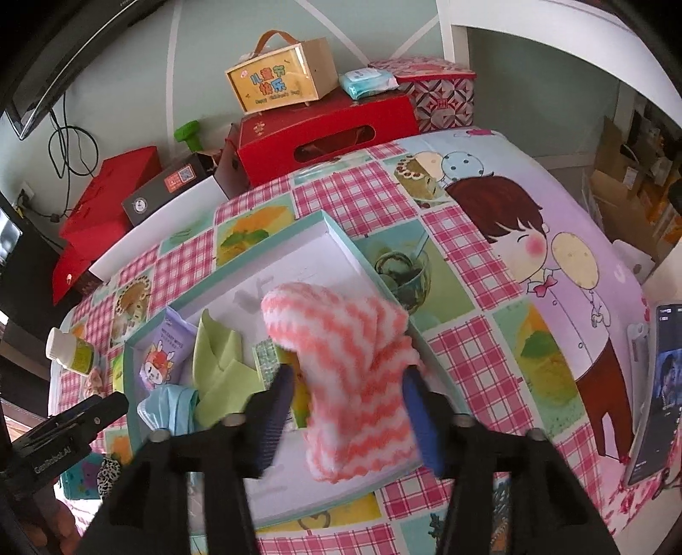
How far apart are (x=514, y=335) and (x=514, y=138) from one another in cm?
95.8

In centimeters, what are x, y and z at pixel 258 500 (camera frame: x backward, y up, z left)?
(-15.4, -15.7, 6.9)

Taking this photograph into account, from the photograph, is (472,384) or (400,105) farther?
(400,105)

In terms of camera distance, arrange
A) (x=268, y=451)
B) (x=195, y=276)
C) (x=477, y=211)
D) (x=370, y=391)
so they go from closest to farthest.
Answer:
(x=268, y=451)
(x=370, y=391)
(x=477, y=211)
(x=195, y=276)

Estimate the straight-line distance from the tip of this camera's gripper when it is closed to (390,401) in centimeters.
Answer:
3.8

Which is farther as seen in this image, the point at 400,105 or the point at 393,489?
the point at 400,105

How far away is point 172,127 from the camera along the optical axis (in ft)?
1.50

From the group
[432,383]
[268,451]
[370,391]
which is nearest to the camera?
[268,451]

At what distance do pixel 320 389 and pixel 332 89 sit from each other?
21.78 inches

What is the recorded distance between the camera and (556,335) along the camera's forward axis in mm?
159

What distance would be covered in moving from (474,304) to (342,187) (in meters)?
0.21

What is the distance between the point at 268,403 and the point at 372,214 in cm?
23.4

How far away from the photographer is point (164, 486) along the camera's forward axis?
4.3 cm

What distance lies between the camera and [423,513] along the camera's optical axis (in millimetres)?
130

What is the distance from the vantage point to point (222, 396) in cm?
19.2

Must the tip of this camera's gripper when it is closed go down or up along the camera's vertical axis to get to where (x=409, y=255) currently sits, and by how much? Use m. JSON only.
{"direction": "up", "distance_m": 0.079}

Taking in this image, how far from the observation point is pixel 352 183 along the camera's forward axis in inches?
11.89

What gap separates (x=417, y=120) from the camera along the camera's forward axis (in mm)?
448

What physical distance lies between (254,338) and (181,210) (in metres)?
0.32

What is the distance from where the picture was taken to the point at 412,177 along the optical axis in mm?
287

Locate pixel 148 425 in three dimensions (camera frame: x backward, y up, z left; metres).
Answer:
(-0.178, -0.119, 0.190)

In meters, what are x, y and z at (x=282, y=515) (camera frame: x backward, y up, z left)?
(-0.145, -0.163, 0.048)

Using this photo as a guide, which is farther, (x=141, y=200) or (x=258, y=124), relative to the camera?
(x=258, y=124)

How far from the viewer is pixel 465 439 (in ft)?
0.22

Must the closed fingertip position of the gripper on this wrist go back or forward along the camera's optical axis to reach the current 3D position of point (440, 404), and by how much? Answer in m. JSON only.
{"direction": "back", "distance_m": 0.044}

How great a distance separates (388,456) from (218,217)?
360 mm

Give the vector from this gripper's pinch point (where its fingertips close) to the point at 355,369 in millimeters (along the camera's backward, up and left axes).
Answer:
(-1, 1, -4)
